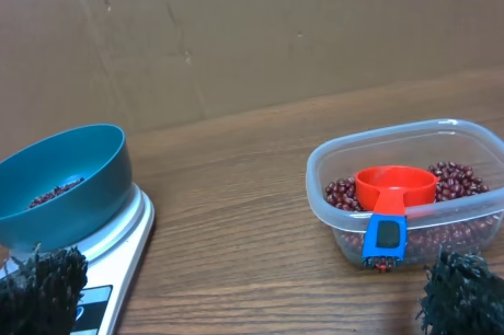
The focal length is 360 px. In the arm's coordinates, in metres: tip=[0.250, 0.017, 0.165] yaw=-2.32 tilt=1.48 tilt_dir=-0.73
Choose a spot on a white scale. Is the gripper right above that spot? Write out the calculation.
White scale: at (111, 249)
Spot straight below the gripper: below the picture
Offset right in the picture ≈ -0.188 m
Offset up in the picture ≈ 0.184 m
Picture right, in the arm's axes = (cos(yaw), sin(yaw)) = (cos(-2.32), sin(-2.32)) = (-0.681, -0.732)
Picture up, in the arm's axes = (-sin(yaw), cos(yaw)) = (0.732, -0.681)
Move = offset right × picture right + offset up × picture up = -0.188 × (-0.681, -0.732) + 0.184 × (0.732, -0.681) = (0.263, 0.012) m
Target = tip + move = (0.250, 0.017) + (0.263, 0.012) = (0.513, 0.029) m
Length of the move = √(0.263² + 0.012²) = 0.263 m
Lined up (within 0.02 m)? 0.263 ≥ 0.02, so no
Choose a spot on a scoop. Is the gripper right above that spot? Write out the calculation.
Scoop: at (384, 194)
Spot straight below the gripper: below the picture
Offset right in the picture ≈ 0.068 m
Offset up in the picture ≈ 0.143 m
Picture right, in the arm's axes = (cos(yaw), sin(yaw)) = (cos(-2.32), sin(-2.32)) = (-0.681, -0.732)
Picture up, in the arm's axes = (-sin(yaw), cos(yaw)) = (0.732, -0.681)
Move = offset right × picture right + offset up × picture up = 0.068 × (-0.681, -0.732) + 0.143 × (0.732, -0.681) = (0.058, -0.147) m
Target = tip + move = (0.250, 0.017) + (0.058, -0.147) = (0.308, -0.130) m
Length of the move = √(0.058² + (-0.147)²) = 0.158 m
Lined up (within 0.02 m)? 0.158 ≥ 0.02, so no
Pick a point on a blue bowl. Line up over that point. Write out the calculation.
Blue bowl: at (83, 152)
Spot straight below the gripper: below the picture
Offset right in the picture ≈ -0.254 m
Offset up in the picture ≈ 0.311 m
Picture right, in the arm's axes = (cos(yaw), sin(yaw)) = (cos(-2.32), sin(-2.32)) = (-0.681, -0.732)
Picture up, in the arm's axes = (-sin(yaw), cos(yaw)) = (0.732, -0.681)
Move = offset right × picture right + offset up × picture up = -0.254 × (-0.681, -0.732) + 0.311 × (0.732, -0.681) = (0.401, -0.026) m
Target = tip + move = (0.250, 0.017) + (0.401, -0.026) = (0.651, -0.009) m
Length of the move = √(0.401² + (-0.026)²) = 0.402 m
Lined up before the move (within 0.02 m)? 0.402 ≥ 0.02, so no
